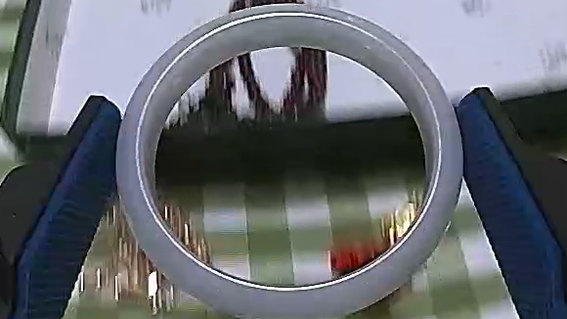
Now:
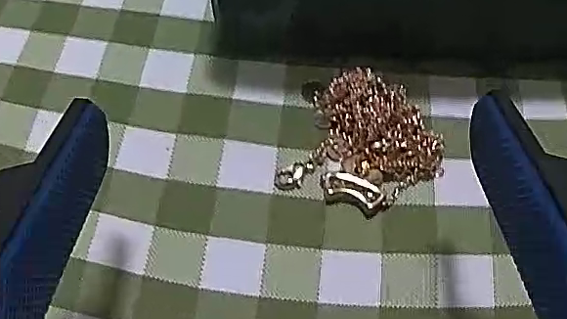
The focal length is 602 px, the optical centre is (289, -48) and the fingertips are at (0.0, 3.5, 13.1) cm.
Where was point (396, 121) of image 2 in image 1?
[171, 232]
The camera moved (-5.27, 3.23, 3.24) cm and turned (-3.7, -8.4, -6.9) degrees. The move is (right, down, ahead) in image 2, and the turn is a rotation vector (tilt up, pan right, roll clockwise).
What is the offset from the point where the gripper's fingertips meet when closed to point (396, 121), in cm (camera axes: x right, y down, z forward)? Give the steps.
In image 1: (171, 232)
Lens distortion: too large to triangulate
Depth by eye ≈ 16.1 cm
Right of the camera ≈ 3.0 cm
Down from the camera ≈ 4.7 cm
Offset = (right, down, depth) − fingertips = (3.0, 4.7, 16.1) − (0.0, 3.5, 13.1) = (3.0, 1.2, 3.0) cm
Is that point where the fingertips would close? no
